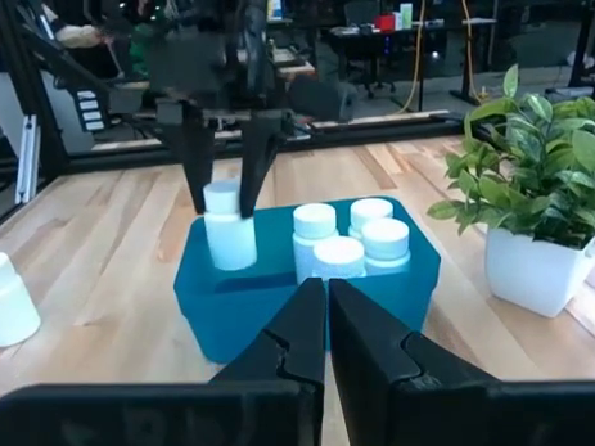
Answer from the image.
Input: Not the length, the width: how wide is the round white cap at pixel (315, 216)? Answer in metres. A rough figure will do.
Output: 0.04
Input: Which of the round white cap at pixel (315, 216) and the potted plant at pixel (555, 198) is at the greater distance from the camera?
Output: round white cap
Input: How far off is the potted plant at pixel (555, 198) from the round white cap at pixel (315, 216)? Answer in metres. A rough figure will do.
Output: 0.18
